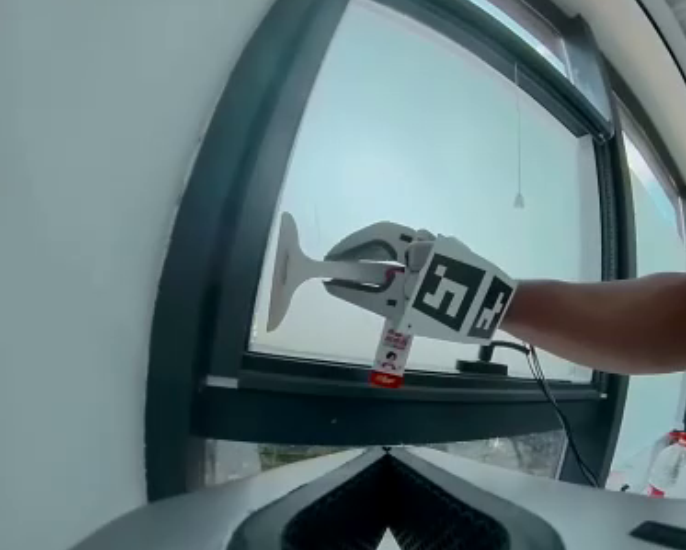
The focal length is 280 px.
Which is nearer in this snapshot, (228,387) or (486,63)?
(228,387)

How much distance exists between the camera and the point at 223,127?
278 millimetres

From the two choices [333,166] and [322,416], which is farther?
[333,166]

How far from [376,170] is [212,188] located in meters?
0.27

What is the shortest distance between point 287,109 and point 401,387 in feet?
1.27

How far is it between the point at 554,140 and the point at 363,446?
876mm

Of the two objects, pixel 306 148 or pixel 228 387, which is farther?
pixel 306 148

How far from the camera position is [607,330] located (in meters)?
0.21

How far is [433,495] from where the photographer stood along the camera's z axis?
68 millimetres

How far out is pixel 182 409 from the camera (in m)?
0.24

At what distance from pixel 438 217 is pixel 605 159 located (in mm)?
673

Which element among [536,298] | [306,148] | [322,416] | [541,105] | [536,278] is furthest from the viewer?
[541,105]

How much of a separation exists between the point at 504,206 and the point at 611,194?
43.6 centimetres

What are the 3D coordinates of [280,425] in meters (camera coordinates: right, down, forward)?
(-0.077, 0.175, 0.296)

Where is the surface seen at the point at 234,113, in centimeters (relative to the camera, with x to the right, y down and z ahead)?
(-12.0, -17.7, 28.3)

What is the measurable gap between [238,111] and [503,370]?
1.829ft

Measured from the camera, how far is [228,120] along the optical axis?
0.28 m

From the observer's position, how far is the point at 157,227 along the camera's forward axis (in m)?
0.23

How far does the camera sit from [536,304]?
25.7 centimetres

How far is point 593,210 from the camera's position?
0.61 metres

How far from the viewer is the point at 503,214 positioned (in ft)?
1.70

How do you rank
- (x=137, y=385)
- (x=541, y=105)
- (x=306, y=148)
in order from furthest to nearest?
(x=541, y=105)
(x=306, y=148)
(x=137, y=385)

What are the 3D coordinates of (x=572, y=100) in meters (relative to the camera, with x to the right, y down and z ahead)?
(0.601, -0.507, 0.558)
